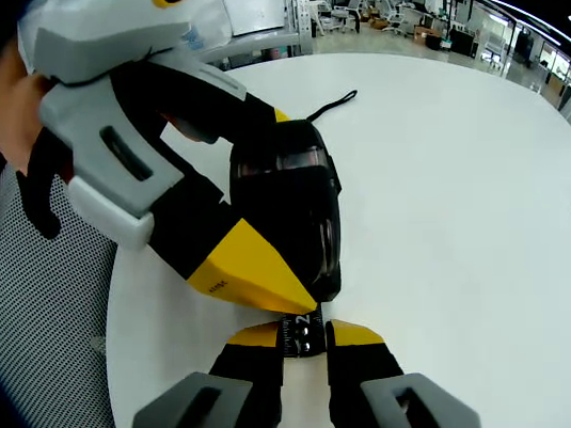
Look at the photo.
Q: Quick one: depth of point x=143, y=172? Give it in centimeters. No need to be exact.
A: 6 centimeters.
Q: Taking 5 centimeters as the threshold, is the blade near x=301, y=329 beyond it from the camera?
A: Yes.
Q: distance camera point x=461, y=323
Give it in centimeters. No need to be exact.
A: 10 centimeters.
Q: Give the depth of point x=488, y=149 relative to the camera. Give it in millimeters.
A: 182 millimeters.
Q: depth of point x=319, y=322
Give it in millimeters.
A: 112 millimeters.
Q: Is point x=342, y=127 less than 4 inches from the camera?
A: No.
